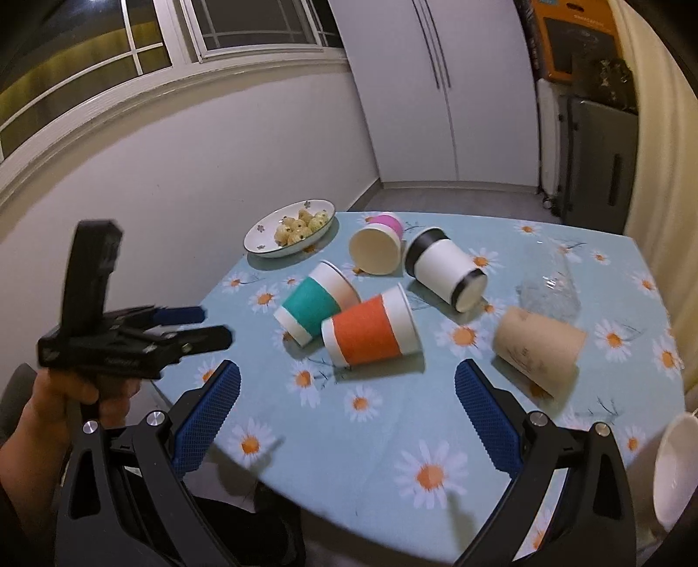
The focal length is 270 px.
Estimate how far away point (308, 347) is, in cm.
32.8
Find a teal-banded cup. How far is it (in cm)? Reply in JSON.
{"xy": [326, 292], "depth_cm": 30.6}
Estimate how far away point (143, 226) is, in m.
0.546
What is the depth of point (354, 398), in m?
0.260
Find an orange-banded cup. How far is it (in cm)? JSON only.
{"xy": [379, 329], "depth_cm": 24.9}
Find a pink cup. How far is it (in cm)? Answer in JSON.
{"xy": [376, 244], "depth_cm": 36.4}
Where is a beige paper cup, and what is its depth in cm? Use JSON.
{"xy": [544, 347], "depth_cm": 17.8}
